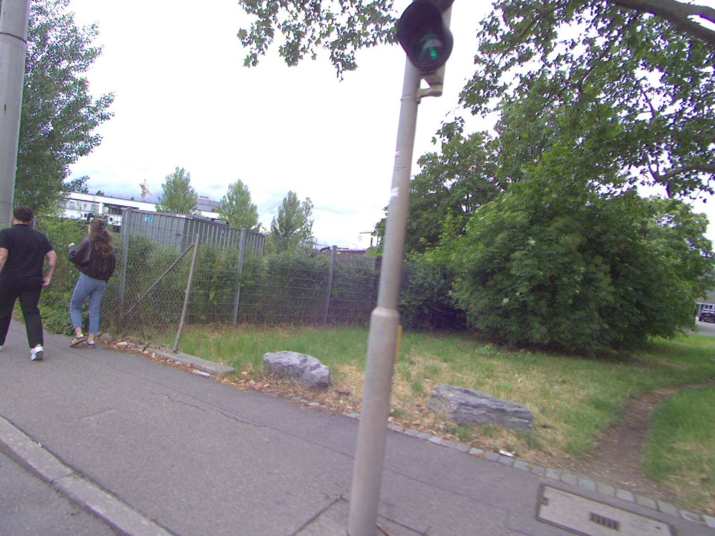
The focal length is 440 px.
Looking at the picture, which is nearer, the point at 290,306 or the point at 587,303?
the point at 290,306

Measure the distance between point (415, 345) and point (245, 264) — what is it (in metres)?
4.18

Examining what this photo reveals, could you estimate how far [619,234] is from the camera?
11.8 meters

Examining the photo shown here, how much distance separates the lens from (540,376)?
7.97 metres

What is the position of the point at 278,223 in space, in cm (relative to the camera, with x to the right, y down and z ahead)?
(-1029, -552, 5675)

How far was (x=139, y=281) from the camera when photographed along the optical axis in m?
7.33

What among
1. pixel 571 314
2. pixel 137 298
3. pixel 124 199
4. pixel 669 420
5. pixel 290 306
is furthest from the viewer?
pixel 124 199

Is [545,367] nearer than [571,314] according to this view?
Yes

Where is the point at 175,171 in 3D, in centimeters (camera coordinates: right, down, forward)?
(-2044, -1040, 4873)

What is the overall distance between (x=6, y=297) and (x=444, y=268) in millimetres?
11722

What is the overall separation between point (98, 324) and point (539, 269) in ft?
30.4

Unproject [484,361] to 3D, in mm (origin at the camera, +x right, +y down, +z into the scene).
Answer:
(2520, 1808, 8940)

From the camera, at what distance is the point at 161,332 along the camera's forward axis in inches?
291

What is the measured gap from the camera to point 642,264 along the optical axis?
11674mm

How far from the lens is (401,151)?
241 centimetres

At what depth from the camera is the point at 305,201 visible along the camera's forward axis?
5236 centimetres

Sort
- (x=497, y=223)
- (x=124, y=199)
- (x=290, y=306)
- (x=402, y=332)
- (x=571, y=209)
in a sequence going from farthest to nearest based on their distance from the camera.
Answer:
(x=124, y=199) > (x=571, y=209) > (x=497, y=223) > (x=290, y=306) > (x=402, y=332)

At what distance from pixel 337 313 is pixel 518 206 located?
5.63 m

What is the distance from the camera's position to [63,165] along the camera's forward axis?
13.8 m

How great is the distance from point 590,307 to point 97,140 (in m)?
19.3

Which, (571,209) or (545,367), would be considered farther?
(571,209)

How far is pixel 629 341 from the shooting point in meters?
12.0

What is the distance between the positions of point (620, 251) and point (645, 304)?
1477mm
